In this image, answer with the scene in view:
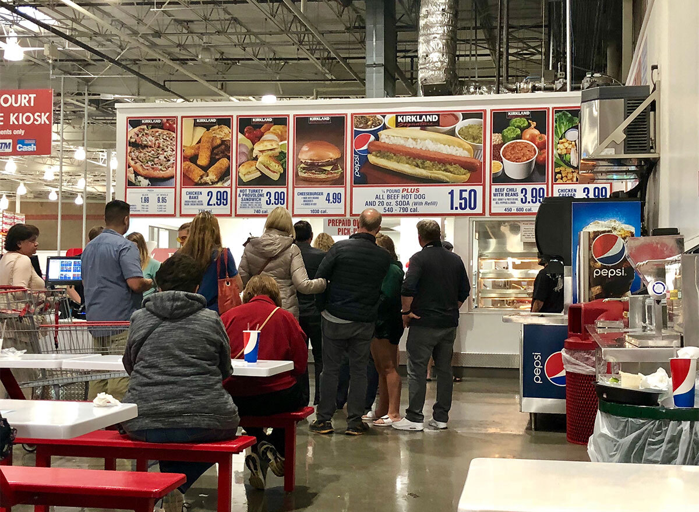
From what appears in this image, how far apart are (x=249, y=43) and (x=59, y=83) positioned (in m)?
5.44

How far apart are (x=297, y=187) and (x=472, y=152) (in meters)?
1.95

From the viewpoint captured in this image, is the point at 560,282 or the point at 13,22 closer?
the point at 560,282

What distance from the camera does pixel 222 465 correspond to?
3340 mm

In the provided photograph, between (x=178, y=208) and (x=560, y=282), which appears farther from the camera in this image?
(x=178, y=208)

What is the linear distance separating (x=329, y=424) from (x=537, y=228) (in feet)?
7.22

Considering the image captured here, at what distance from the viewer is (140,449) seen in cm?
333

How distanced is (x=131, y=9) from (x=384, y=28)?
16.4 feet

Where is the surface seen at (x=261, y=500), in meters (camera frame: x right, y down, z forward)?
(-0.48, 1.34, 4.16)

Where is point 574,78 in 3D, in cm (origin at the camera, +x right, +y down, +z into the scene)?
(366, -289, 1238)

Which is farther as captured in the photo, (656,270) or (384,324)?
(384,324)

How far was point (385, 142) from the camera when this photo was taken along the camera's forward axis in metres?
8.30

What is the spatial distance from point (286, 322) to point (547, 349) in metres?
2.49

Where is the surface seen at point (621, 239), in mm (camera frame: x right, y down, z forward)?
(1882, -113, 5258)

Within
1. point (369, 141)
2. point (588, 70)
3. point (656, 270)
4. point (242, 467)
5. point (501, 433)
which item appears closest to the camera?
point (656, 270)

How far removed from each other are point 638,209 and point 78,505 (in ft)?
14.0

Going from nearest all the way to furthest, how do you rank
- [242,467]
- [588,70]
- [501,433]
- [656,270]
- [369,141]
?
[656,270], [242,467], [501,433], [369,141], [588,70]

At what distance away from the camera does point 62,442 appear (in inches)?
131

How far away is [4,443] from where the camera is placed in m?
1.82

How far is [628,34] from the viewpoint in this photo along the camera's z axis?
869 centimetres

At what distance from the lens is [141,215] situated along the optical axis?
872 centimetres

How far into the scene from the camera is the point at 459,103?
823 centimetres

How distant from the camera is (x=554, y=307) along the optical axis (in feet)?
23.2
